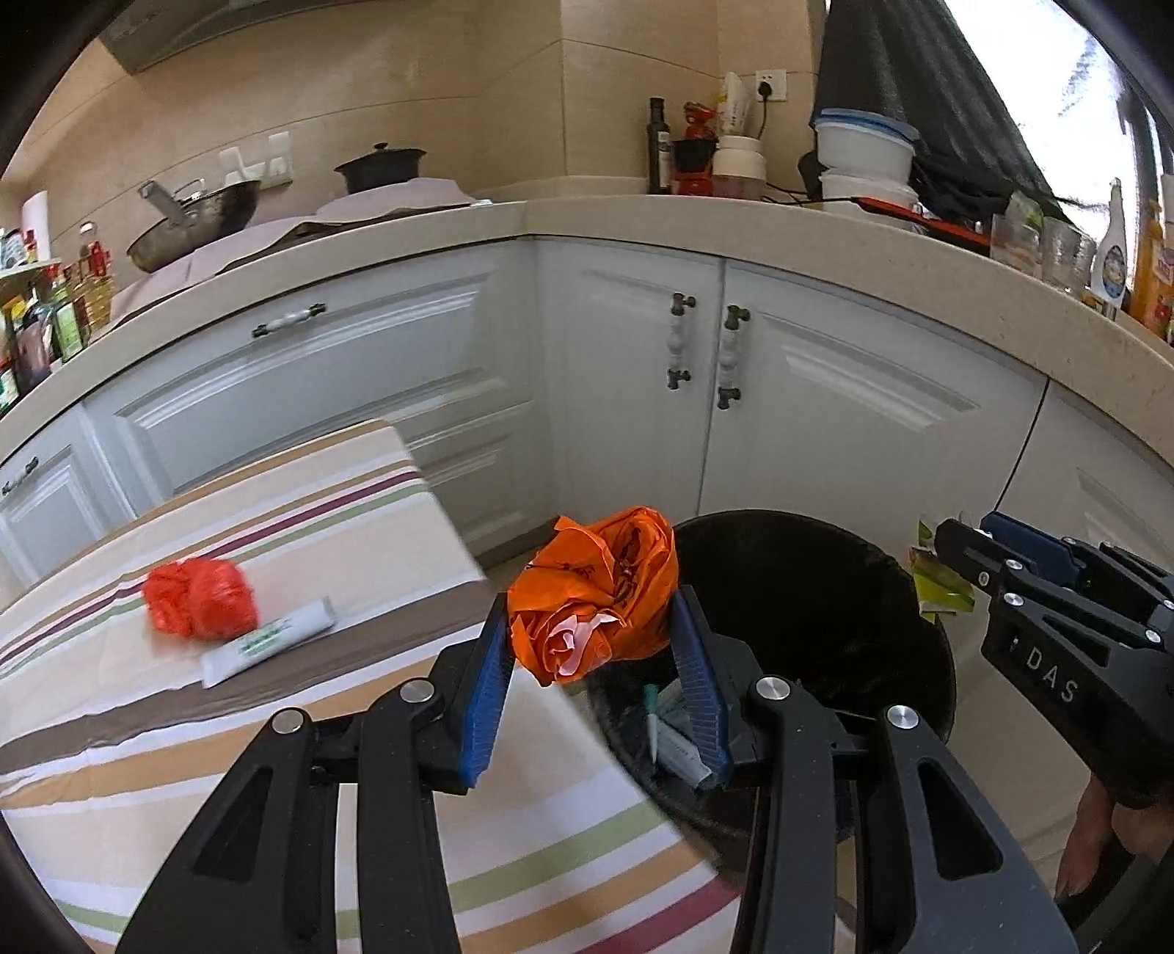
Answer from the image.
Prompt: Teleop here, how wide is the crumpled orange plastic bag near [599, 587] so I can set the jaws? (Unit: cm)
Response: 4.4 centimetres.

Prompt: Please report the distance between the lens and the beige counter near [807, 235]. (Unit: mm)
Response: 301 millimetres.

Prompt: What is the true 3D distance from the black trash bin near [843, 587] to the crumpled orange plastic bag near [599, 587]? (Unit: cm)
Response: 32.8 centimetres.

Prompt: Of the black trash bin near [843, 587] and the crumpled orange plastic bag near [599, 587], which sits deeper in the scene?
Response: The black trash bin.

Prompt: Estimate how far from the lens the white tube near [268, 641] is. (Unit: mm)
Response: 174 millimetres.

